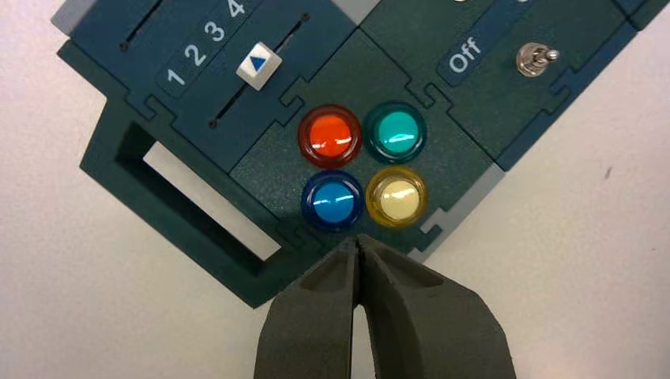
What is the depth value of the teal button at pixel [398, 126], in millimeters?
170 mm

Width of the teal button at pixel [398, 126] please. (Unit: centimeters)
2.0 cm

